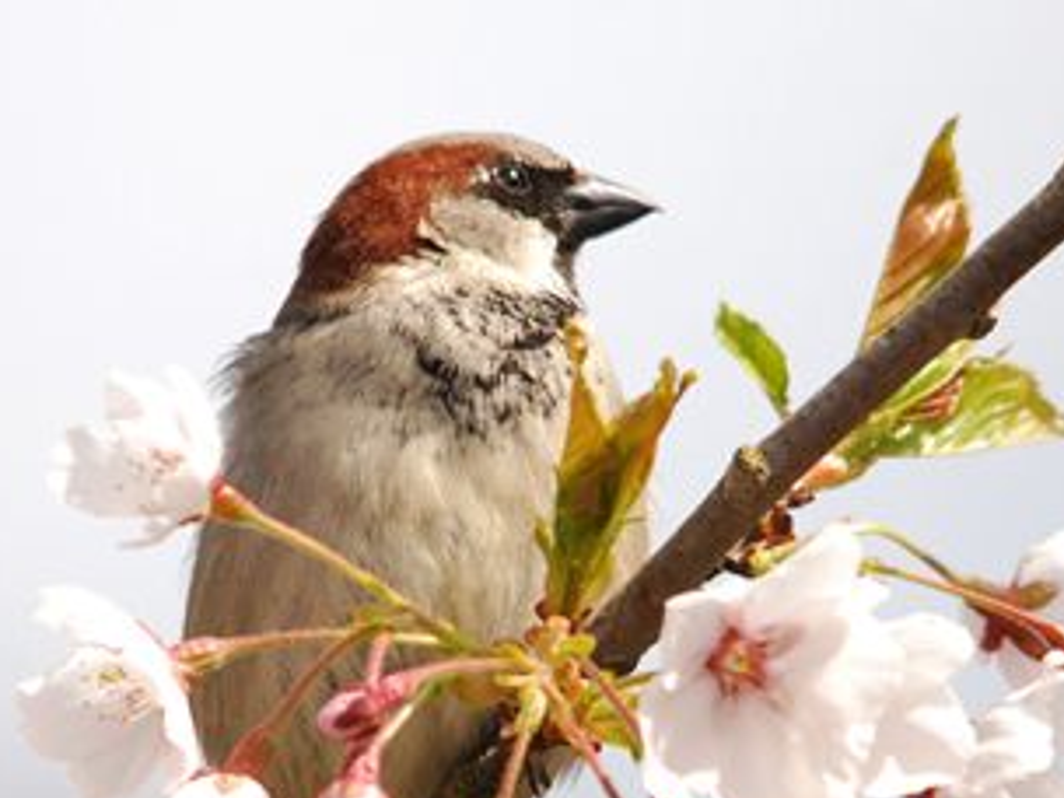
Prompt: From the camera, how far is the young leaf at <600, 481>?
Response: 342 millimeters

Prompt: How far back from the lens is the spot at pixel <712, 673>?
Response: 318 millimeters

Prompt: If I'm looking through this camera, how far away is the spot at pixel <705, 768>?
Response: 315 millimeters

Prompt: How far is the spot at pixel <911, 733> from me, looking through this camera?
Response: 320 millimeters

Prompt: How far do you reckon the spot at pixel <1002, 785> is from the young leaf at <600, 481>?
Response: 60 millimeters

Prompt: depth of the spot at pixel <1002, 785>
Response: 333 millimeters

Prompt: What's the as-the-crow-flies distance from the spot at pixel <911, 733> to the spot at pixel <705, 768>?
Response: 25 millimeters

